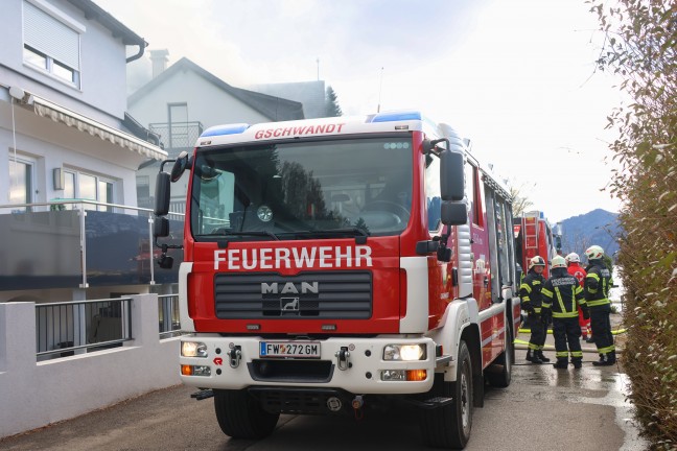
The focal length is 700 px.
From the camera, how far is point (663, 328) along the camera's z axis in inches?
180

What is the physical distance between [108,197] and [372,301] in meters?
11.5

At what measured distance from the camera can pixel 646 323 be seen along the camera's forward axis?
19.7 ft

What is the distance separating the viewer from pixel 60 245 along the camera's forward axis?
9953 millimetres

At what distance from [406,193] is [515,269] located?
651 cm

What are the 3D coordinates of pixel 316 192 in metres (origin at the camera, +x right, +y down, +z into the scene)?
(-0.18, -0.26, 5.59)

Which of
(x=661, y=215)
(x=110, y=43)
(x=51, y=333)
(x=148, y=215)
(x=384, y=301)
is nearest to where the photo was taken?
(x=661, y=215)

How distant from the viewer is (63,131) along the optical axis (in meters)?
13.0

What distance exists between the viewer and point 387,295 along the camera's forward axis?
522 cm

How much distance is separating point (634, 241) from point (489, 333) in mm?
1887

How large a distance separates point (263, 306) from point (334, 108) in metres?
35.2

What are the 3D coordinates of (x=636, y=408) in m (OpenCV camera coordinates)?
(2.93, 1.80, 6.86)

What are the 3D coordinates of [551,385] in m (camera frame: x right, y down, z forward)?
(2.84, 2.15, 9.34)

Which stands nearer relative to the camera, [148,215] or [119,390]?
[119,390]

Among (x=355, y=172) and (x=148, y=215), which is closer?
(x=355, y=172)

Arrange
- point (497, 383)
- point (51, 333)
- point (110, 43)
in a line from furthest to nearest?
point (110, 43)
point (497, 383)
point (51, 333)

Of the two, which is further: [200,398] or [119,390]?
[119,390]

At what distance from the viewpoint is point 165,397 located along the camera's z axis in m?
8.88

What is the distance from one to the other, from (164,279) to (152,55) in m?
23.4

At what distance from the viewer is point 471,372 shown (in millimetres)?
6367

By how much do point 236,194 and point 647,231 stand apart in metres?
3.14

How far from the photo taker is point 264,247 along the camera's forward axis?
18.1 ft

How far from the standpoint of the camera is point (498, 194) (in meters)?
9.57
